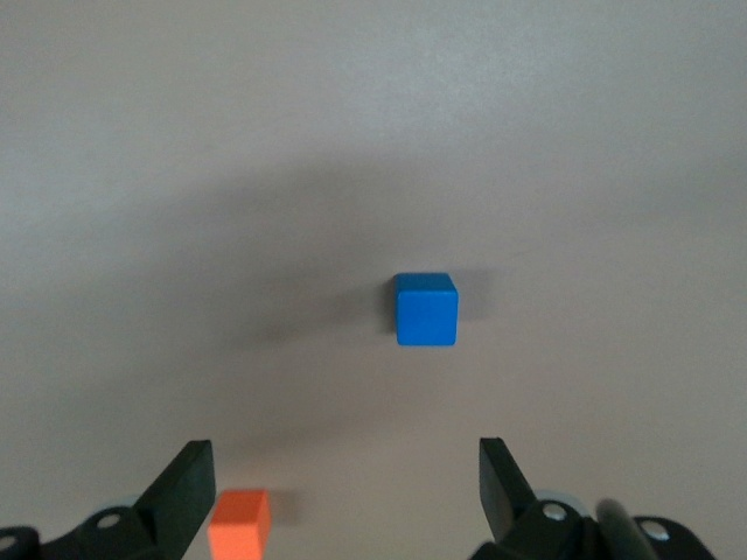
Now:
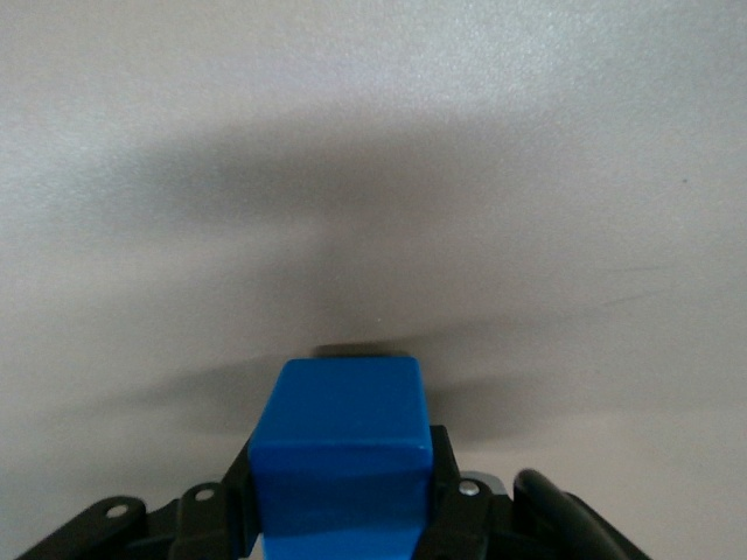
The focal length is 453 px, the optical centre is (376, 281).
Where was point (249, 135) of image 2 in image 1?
[382, 195]
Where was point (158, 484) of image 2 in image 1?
[326, 351]
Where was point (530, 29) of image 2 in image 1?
[483, 157]
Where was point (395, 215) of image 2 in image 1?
[437, 222]
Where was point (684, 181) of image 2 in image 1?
[541, 206]
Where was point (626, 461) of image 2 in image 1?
[533, 322]
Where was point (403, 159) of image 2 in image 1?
[440, 201]
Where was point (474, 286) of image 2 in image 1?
[467, 249]
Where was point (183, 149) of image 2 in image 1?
[356, 200]
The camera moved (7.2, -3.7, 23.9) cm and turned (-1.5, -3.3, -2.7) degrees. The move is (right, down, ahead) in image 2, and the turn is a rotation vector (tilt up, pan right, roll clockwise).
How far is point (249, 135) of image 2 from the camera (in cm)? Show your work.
In image 1: (382, 195)
Lens distortion: small
With the camera's turn undone = (382, 195) rotated by (1.5, 3.3, 2.7) degrees = (413, 183)
Disparity in x = 413 - 249 = 164 px
Pixels from centre = 413 - 376 = 37 px
Depth = (focal length * move right - pixels from centre * move ahead) / disparity = (453 * 7.2 - 37 * 23.9) / 164 = (3261.6 - 884.3) / 164 = 2377.3 / 164 = 14.5 cm
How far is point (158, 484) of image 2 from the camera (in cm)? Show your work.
In image 1: (326, 351)
Lens distortion: small
With the camera's turn undone = (326, 351) rotated by (1.5, 3.3, 2.7) degrees = (349, 337)
Disparity in x = 349 - 158 = 191 px
Pixels from centre = 349 - 376 = -27 px
Depth = (focal length * move right - pixels from centre * move ahead) / disparity = (453 * 7.2 - (-27) * 23.9) / 191 = (3261.6 - (-645.3)) / 191 = 3906.9 / 191 = 20.5 cm
